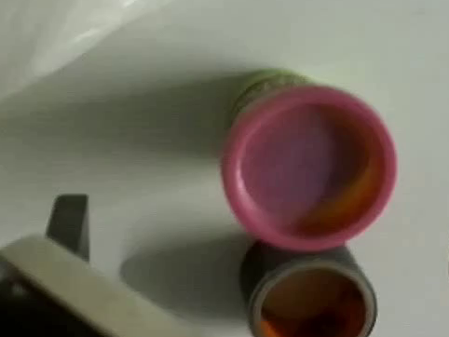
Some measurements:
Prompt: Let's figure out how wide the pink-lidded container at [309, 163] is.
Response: 5.0 cm

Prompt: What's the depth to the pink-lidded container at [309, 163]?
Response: 20.3 cm

